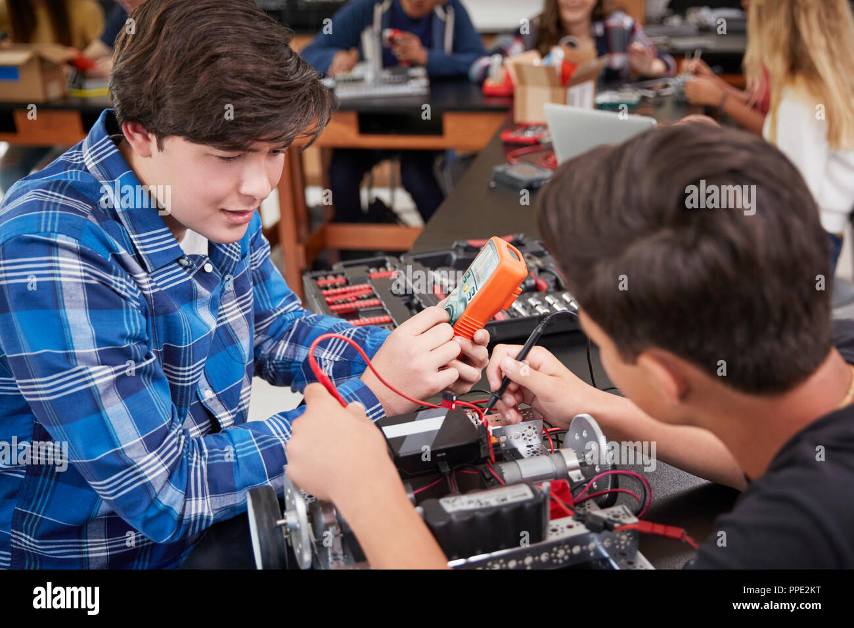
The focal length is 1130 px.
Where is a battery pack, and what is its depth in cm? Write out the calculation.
Pixel: (487, 519)
Edges: (427, 526), (547, 511)
Span in the image = √((547 - 427)² + (526 - 511)²) = 121 px
True span ≈ 13.1 cm
Distance = focal length · true span / span in the image = 1130 · 13.1 / 121 = 122.3 cm
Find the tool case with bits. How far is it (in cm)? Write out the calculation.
Pixel: (433, 284)
Edges: (305, 286), (571, 296)
Span in the image = √((571 - 305)² + (296 - 286)²) = 266 px
True span ≈ 43.8 cm
Distance = focal length · true span / span in the image = 1130 · 43.8 / 266 = 186.1 cm
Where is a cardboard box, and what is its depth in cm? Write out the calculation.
Pixel: (550, 85)
Edges: (513, 92), (601, 73)
Span in the image = √((601 - 513)² + (92 - 73)²) = 90 px
True span ≈ 23.6 cm
Distance = focal length · true span / span in the image = 1130 · 23.6 / 90 = 296.3 cm
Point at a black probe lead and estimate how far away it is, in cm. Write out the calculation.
Pixel: (525, 353)
Edges: (483, 414), (568, 309)
Span in the image = √((568 - 483)² + (414 - 309)²) = 135 px
True span ≈ 18.0 cm
Distance = focal length · true span / span in the image = 1130 · 18.0 / 135 = 150.7 cm
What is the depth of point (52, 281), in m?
1.330
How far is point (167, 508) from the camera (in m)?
1.367
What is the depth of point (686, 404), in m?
1.209
